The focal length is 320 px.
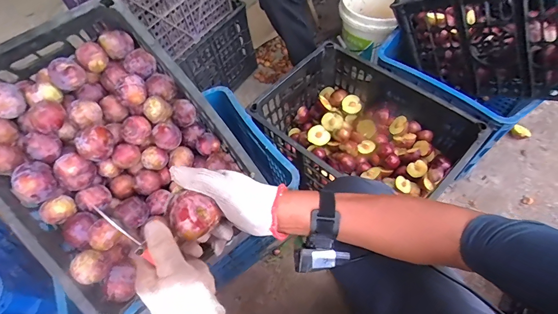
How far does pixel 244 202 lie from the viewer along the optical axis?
377mm

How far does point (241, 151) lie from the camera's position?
57.4 centimetres

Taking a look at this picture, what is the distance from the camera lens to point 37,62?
576mm

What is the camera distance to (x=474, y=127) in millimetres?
764

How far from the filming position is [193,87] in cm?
56.2

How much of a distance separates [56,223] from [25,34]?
1.065 ft

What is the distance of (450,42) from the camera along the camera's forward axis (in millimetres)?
810

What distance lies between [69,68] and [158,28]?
361 millimetres

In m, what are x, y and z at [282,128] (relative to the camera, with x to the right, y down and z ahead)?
(0.012, -0.089, 0.993)

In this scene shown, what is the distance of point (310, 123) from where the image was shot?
3.333 ft

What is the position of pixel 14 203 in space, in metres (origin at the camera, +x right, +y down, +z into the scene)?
(-0.428, 0.075, 0.511)

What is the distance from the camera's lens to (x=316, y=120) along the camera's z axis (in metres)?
1.011

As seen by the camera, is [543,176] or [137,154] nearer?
[137,154]

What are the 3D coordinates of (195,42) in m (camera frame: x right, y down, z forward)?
(-0.260, -0.355, 0.978)

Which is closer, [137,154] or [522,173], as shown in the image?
[137,154]

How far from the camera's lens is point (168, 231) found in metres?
0.352

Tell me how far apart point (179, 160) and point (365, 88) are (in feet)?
1.957

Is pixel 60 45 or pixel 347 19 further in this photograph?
pixel 347 19

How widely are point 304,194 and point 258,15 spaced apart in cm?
114.2

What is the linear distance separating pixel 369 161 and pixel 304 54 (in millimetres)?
408

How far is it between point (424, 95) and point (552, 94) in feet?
0.846

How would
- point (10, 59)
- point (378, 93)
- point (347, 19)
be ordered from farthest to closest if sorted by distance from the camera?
point (347, 19)
point (378, 93)
point (10, 59)

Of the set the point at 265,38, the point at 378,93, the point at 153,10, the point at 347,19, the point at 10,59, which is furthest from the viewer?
the point at 265,38
